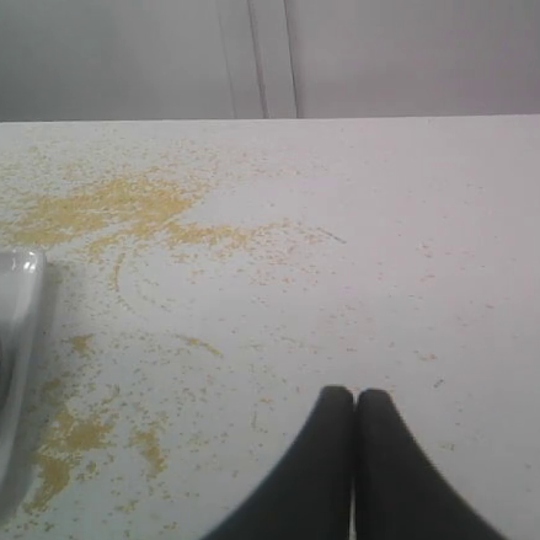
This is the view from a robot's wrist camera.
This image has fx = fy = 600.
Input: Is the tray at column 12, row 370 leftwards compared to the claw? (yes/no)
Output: Yes.
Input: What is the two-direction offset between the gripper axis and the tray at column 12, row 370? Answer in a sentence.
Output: The gripper should go 21.1 centimetres to the left and 12.2 centimetres down.
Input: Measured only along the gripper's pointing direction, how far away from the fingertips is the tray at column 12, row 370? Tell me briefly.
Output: 23.8 centimetres ahead.
